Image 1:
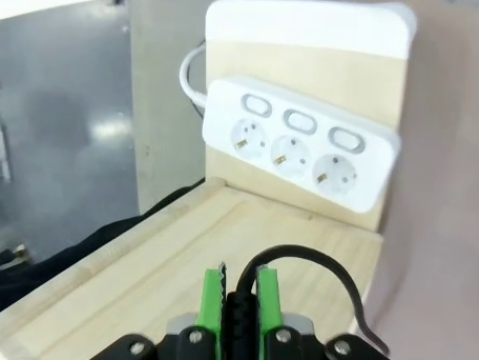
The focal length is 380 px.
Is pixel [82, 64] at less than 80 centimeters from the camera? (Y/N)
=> N
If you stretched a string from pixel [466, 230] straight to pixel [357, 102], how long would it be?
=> Somewhere around 19 centimeters.
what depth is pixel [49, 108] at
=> 231 centimeters from the camera.
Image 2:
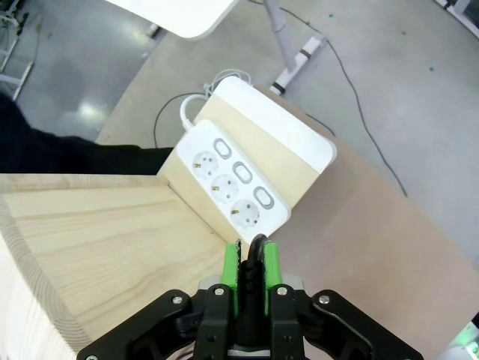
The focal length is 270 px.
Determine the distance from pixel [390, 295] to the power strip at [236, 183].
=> I'd say 31 centimeters.
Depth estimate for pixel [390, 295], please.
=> Looks like 37 centimeters.
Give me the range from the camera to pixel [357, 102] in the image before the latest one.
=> It's 32 centimeters away.
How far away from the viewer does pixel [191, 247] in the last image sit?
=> 31 centimeters or so.
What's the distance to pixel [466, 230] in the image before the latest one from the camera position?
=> About 35 centimeters from the camera.
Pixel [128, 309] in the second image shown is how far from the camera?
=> Its depth is about 17 centimeters.
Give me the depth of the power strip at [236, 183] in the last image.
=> Approximately 35 centimeters.
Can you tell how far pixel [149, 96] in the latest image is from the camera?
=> I'd say 162 centimeters.
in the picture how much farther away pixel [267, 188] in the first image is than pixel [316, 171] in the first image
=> Approximately 8 centimeters.
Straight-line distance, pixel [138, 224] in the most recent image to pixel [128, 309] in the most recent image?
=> They're about 12 centimeters apart.
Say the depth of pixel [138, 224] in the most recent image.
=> It's about 27 centimeters away.
